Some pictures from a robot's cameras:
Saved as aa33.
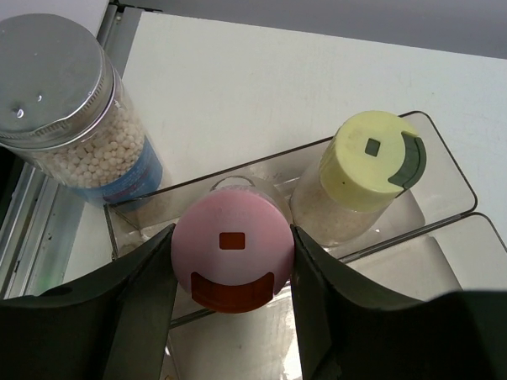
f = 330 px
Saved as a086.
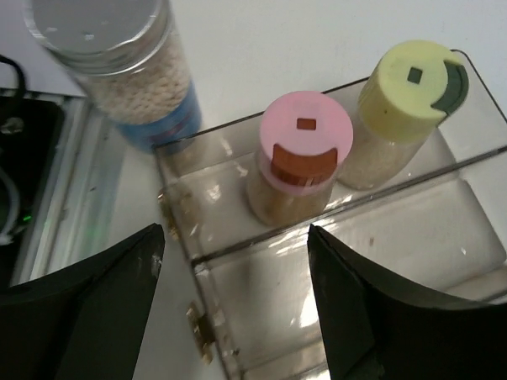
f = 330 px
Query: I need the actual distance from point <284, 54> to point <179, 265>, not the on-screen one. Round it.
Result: 21 cm
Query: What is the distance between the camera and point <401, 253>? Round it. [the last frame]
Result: 26 cm
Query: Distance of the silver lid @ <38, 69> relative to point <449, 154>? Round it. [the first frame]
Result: 24 cm
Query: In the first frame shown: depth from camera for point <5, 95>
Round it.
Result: 12 cm
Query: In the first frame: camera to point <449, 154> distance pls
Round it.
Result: 23 cm
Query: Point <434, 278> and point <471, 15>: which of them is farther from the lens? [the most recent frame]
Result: point <471, 15>
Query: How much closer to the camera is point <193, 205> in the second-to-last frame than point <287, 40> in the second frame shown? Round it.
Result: 19 cm
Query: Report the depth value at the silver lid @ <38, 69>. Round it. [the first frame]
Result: 13 cm
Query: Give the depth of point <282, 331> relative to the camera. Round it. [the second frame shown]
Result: 24 cm
